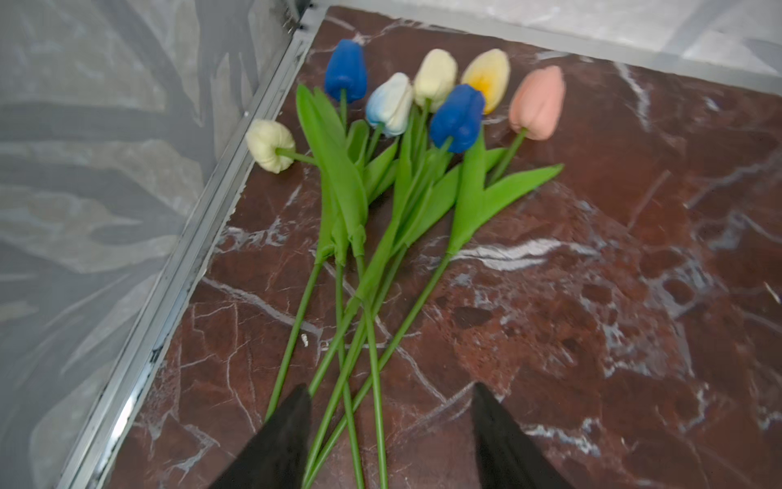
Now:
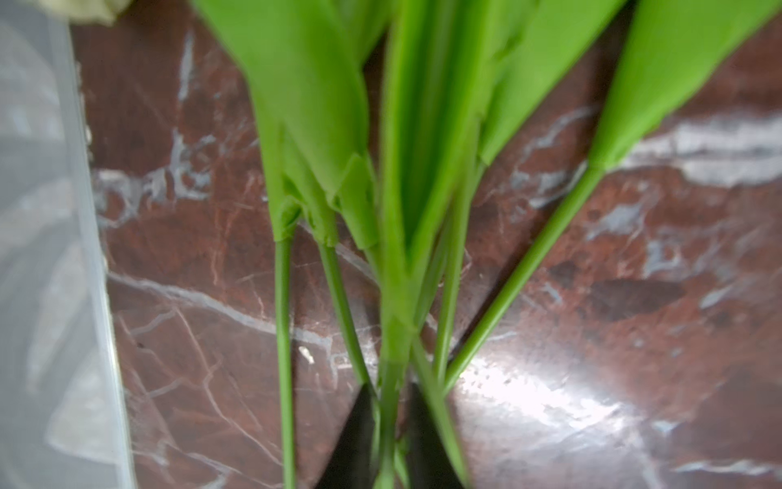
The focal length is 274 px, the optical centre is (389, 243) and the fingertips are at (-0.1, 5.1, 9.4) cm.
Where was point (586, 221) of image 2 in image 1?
[449, 278]
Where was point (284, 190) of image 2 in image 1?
[329, 240]
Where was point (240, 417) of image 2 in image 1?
[242, 388]
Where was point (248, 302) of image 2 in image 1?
[281, 303]
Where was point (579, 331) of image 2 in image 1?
[450, 334]
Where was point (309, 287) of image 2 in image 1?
[318, 297]
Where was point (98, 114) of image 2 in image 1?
[243, 204]
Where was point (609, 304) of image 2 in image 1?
[462, 319]
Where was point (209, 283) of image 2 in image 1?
[262, 290]
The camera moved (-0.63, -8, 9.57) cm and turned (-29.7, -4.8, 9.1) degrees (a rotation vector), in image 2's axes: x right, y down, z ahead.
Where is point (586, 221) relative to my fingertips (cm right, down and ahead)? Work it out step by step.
Same point in image 1: (449, 278)
Lens distortion: small
Without the rotation = (449, 278) rotated by (29.7, 4.8, -9.1) degrees = (473, 116)
Shift in x = 473 - 586 = -113 px
Pixels from centre = 473 - 389 = 84 px
Depth = (focal length · move right - pixels from centre · move ahead) / shift = (274 · (-0.63) - 84 · 9.57) / (-113) = (-172.62 - 803.88) / (-113) = -976.5 / (-113) = 8.6 cm
Right of the camera = (x - centre x) · depth / focal length = (586 - 389) · 8.6 / 274 = 6.2 cm
Down from the camera = (y - centre y) · depth / focal length = (221 - 243) · 8.6 / 274 = -0.7 cm
From the fingertips = (right, down, depth) - fingertips = (6.2, -0.7, 8.6) - (-0.1, 5.1, 9.4) = (6.3, -5.8, -0.8) cm
If I closed now, would that point be between the fingertips? no
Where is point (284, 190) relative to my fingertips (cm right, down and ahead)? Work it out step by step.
Same point in image 1: (329, 240)
Lens distortion: small
Without the rotation = (329, 240) rotated by (29.7, 4.8, -9.1) degrees = (334, 95)
Shift in y = 95 - 190 = -95 px
Pixels from centre = 95 - 243 = -148 px
Depth = (focal length · move down - pixels from centre · move ahead) / shift = (274 · (-8) - (-148) · 9.57) / (-95) = (-2192 - (-1416.36)) / (-95) = -775.64 / (-95) = 8.2 cm
Right of the camera = (x - centre x) · depth / focal length = (284 - 389) · 8.2 / 274 = -3.1 cm
Down from the camera = (y - centre y) · depth / focal length = (190 - 243) · 8.2 / 274 = -1.6 cm
From the fingertips = (right, down, depth) - fingertips = (-3.1, -1.6, 8.2) - (-0.1, 5.1, 9.4) = (-3.0, -6.7, -1.2) cm
If I closed now, would that point be between the fingertips? no
